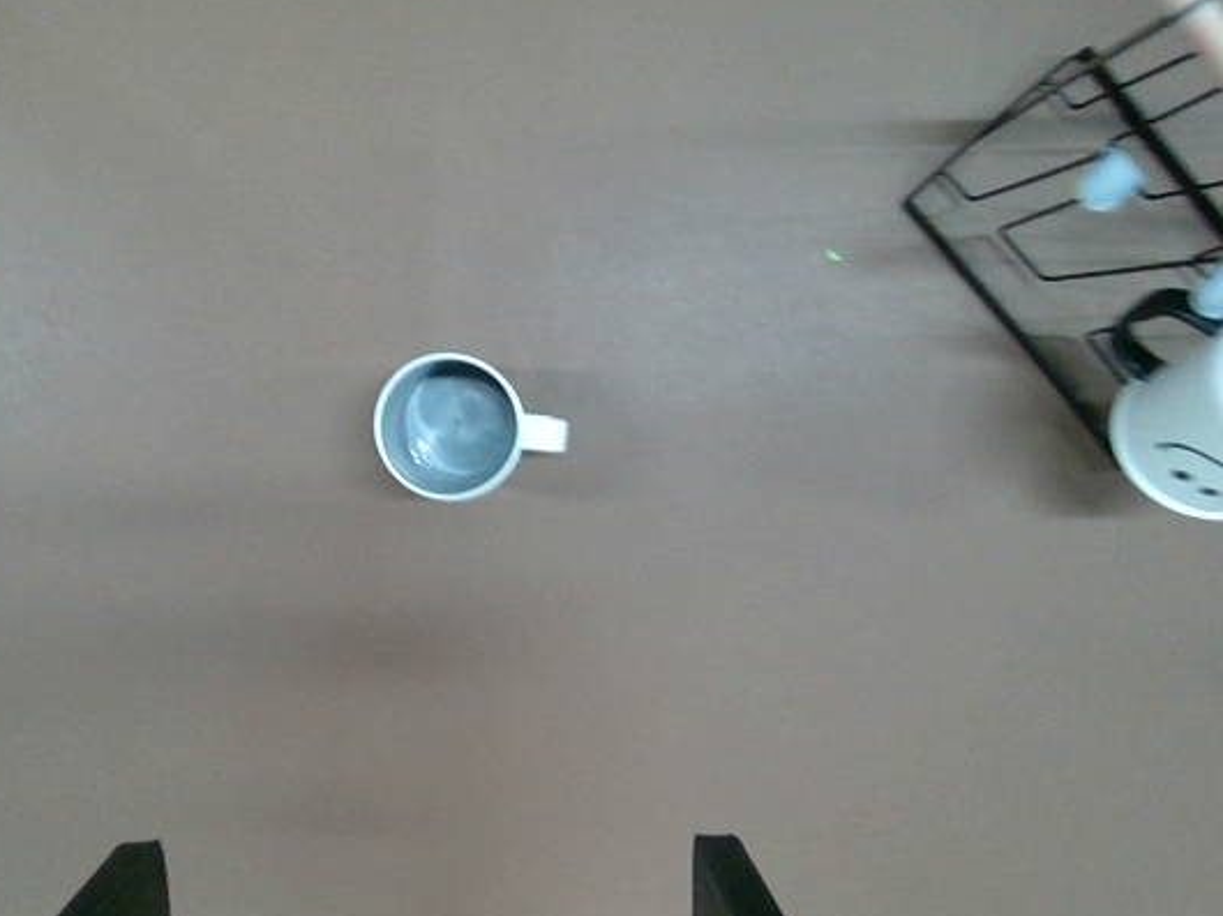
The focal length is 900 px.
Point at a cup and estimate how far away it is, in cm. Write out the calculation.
Location: (1168, 409)
Endpoints: (1165, 289), (1165, 504)
Size in pixels = 504 − 289 = 215 px
Physical size ≈ 11.4 cm
Depth = focal length × physical size / size in pixels = 900 × 11.4 / 215 = 47.7 cm
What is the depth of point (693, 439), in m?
0.58
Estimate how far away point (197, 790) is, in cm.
64.3
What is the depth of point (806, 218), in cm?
55.5
